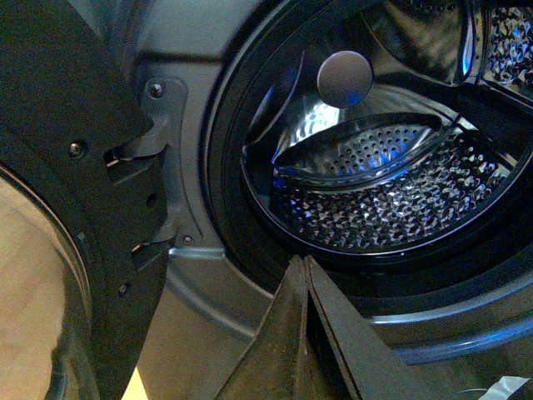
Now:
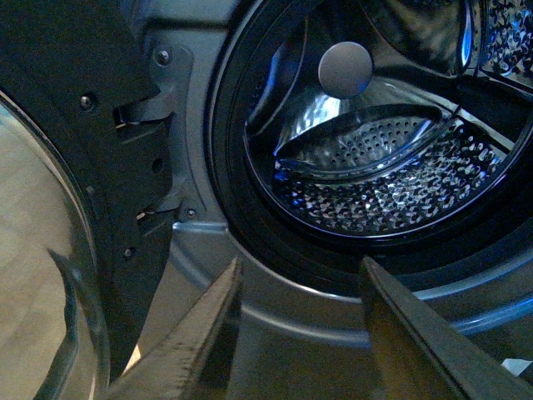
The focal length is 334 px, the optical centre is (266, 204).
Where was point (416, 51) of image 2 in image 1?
[415, 58]
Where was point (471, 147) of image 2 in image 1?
[471, 158]
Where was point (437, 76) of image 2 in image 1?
[437, 84]
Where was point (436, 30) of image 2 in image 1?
[436, 37]
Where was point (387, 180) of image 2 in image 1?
[386, 188]
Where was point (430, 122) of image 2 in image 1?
[429, 129]
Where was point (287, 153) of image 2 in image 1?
[286, 161]
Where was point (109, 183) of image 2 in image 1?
[101, 226]
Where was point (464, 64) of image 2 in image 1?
[465, 72]
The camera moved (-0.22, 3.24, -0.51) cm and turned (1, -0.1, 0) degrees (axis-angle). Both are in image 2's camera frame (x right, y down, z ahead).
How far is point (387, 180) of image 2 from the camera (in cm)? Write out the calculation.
In image 1: (386, 188)
Lens distortion: small
With the camera's turn undone = (386, 188) rotated by (-1, 0.1, 0) degrees = (387, 194)
Parallax in y = 194 - 180 = 14 px
Pixels from centre = 194 - 204 = -10 px
Depth = (focal length * move down - pixels from centre * move ahead) / parallax = (334 * 3.24 - (-10) * (-0.51)) / 14 = (1082.16 - 5.1) / 14 = 1077.06 / 14 = 76.9 cm
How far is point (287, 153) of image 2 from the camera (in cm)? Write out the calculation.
In image 1: (286, 161)
Lens distortion: small
With the camera's turn undone = (286, 161) rotated by (-1, 0.1, 0) degrees = (287, 167)
Parallax in y = 167 - 153 = 14 px
Pixels from centre = 167 - 204 = -37 px
Depth = (focal length * move down - pixels from centre * move ahead) / parallax = (334 * 3.24 - (-37) * (-0.51)) / 14 = (1082.16 - 18.87) / 14 = 1063.29 / 14 = 75.9 cm
